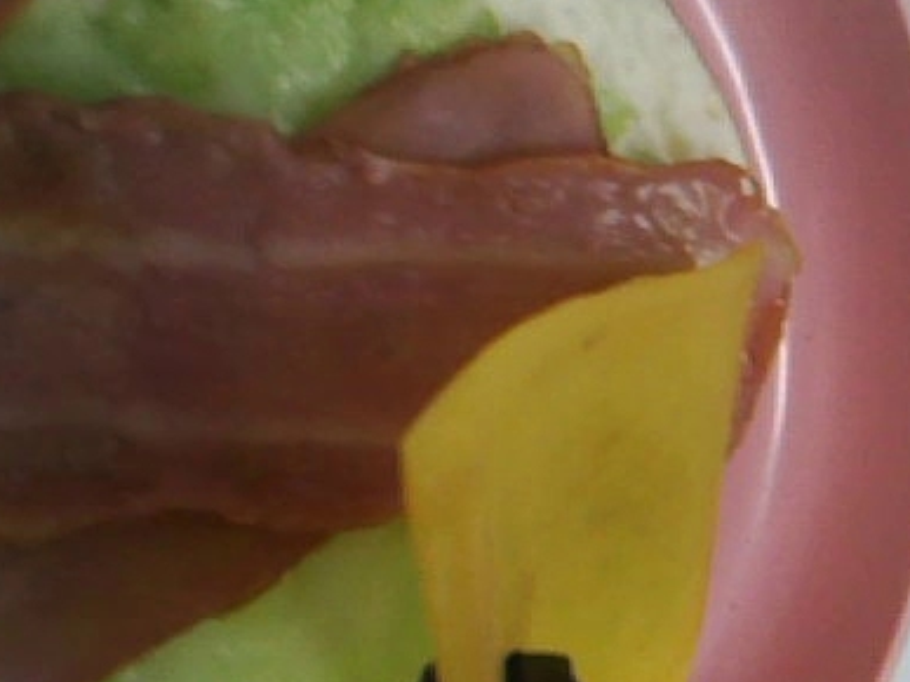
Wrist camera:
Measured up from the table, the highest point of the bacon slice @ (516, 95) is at 3.2 cm.
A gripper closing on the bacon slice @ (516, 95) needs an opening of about 1.2 cm.
